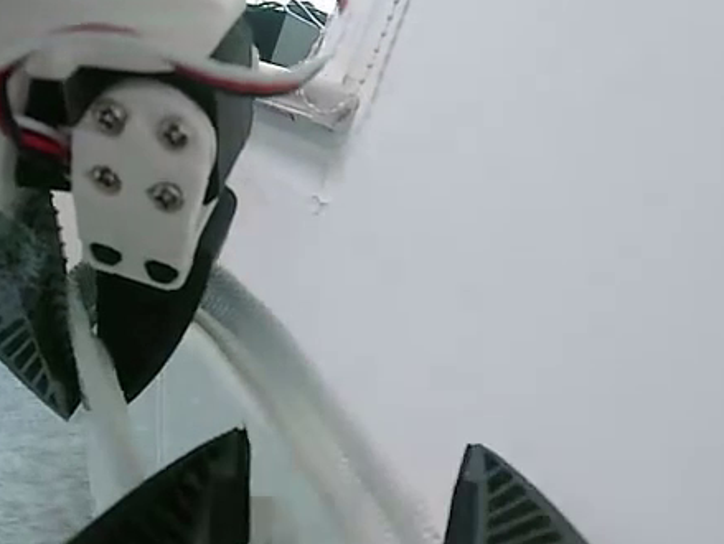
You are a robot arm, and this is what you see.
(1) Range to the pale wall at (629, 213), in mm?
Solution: Depth: 403 mm.
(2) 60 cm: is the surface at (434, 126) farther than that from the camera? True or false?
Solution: false
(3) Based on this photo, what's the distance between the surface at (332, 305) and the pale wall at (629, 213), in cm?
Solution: The distance is about 20.0 cm.
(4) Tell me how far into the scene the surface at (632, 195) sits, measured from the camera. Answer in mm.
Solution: 404 mm, roughly.
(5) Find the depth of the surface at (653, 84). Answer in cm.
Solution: Its depth is about 40.6 cm.
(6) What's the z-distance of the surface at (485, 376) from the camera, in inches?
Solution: Approximately 17.3 in.
